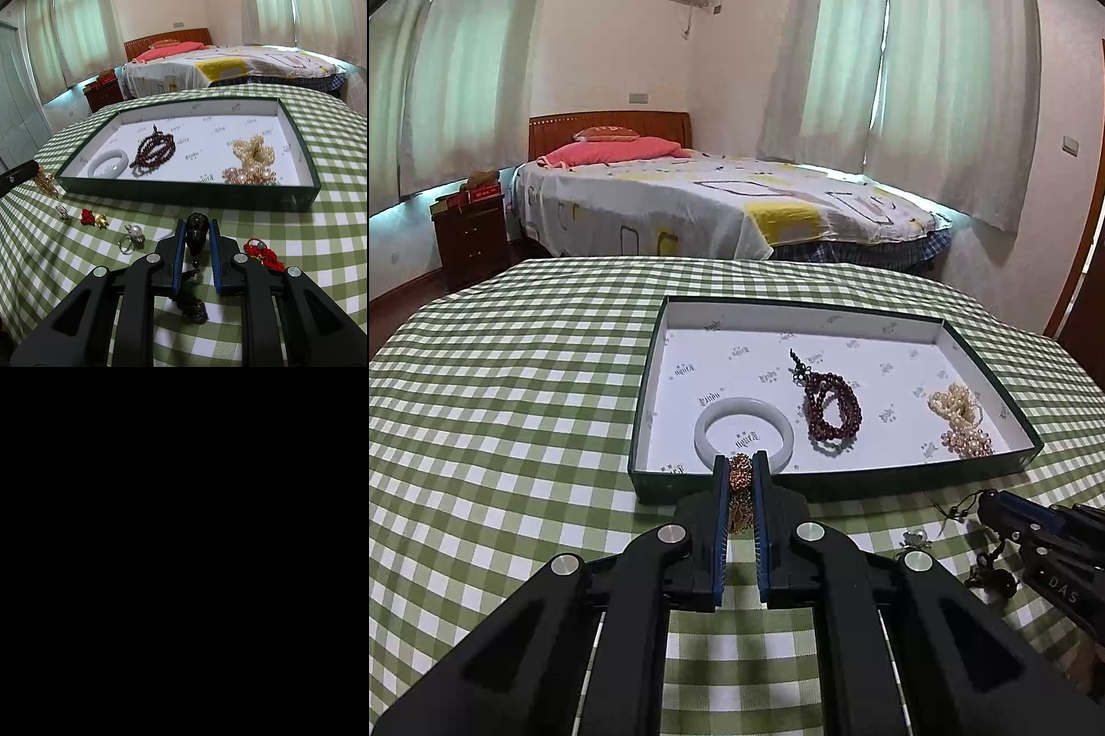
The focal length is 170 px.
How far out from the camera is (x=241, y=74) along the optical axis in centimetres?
56.2

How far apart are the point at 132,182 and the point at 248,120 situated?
21.5 centimetres

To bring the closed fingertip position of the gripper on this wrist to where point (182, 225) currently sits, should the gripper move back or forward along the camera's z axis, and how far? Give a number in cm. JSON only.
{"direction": "back", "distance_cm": 1.8}

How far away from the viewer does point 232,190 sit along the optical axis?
13.4cm

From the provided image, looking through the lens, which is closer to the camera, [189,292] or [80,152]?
[189,292]

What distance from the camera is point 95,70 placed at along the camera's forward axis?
1790mm

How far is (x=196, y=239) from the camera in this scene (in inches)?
4.32

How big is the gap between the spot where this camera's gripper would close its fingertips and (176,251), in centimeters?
4.7

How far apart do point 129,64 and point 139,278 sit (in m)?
2.445

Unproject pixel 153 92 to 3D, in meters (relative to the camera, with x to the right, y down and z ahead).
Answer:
(-0.205, -0.596, 1.021)

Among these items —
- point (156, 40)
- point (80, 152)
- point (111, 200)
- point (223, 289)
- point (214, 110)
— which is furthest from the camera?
point (156, 40)

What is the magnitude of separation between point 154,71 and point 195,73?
49.9 cm

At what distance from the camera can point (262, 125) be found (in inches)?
9.75

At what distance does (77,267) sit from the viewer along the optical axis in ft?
0.469

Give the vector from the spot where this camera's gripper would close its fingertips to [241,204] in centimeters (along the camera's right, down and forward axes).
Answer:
(3.9, -1.7, 1.8)

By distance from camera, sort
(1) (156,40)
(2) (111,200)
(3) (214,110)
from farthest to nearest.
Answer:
(1) (156,40), (3) (214,110), (2) (111,200)

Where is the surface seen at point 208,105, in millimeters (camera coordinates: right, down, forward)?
(43, -142, 291)

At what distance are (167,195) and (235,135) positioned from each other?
0.468ft

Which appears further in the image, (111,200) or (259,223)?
(111,200)

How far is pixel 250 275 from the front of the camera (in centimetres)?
6.2

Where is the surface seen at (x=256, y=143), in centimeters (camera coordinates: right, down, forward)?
(8.3, -4.6, 18.3)

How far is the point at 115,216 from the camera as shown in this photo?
0.596 ft

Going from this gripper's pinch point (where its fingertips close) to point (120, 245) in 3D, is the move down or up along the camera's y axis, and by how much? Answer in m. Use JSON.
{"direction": "down", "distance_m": 0.024}

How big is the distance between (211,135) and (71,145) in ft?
1.165

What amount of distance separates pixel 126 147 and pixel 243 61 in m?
0.594

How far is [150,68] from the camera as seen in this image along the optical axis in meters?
0.924

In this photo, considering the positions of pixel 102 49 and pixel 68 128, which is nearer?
pixel 68 128
